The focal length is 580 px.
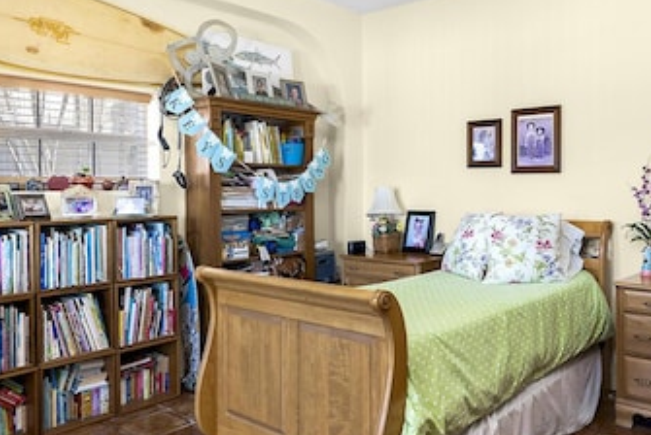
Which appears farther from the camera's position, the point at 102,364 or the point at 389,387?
the point at 102,364

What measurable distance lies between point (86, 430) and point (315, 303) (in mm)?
1837

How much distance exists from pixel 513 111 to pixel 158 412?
2.77 meters

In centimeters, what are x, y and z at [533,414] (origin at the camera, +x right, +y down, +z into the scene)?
(94, 89, 250)

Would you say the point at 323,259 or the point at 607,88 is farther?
the point at 323,259

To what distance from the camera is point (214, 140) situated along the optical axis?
136 inches

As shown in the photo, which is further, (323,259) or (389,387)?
(323,259)

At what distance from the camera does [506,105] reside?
368cm

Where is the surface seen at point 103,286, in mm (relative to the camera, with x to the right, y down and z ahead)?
(-1131, 365, 3333)

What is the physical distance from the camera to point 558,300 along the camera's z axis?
8.87 ft

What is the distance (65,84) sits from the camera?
347 centimetres

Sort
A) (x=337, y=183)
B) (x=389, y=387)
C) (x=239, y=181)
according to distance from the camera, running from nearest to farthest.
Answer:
1. (x=389, y=387)
2. (x=239, y=181)
3. (x=337, y=183)

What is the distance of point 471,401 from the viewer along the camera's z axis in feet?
6.85

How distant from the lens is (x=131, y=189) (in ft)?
11.8

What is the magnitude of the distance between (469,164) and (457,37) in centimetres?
89

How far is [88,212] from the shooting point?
336 cm

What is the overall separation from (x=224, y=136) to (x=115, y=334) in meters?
1.27

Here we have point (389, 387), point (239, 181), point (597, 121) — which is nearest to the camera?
point (389, 387)

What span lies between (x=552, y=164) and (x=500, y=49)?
87 cm

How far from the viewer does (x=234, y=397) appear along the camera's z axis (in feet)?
8.15

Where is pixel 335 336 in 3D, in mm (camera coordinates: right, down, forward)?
(45, 410, 2017)

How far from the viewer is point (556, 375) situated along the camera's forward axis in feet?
8.80

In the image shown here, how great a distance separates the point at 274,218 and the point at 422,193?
3.48 feet
